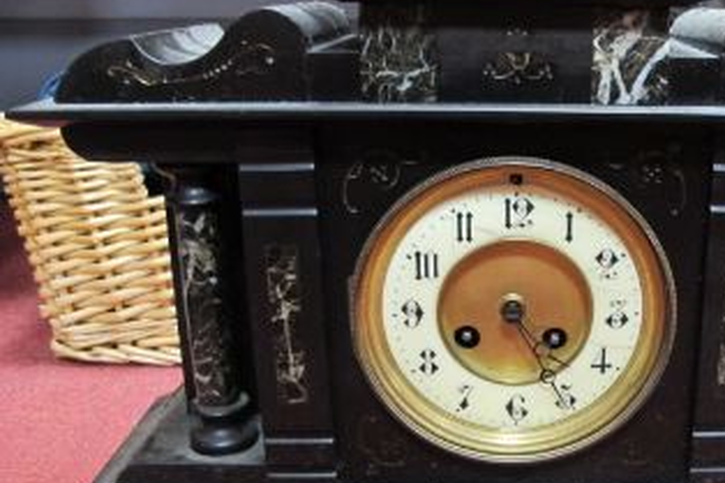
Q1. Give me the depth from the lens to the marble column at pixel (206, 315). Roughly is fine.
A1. 66cm.

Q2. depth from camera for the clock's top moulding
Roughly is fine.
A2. 61cm.

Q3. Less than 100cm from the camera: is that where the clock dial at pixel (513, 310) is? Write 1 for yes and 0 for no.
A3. 1

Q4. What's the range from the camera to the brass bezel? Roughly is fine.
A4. 67cm.

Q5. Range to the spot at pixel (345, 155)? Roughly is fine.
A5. 62cm.

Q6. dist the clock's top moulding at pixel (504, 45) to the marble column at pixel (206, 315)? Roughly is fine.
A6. 18cm.

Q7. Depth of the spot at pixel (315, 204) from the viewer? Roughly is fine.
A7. 63cm.

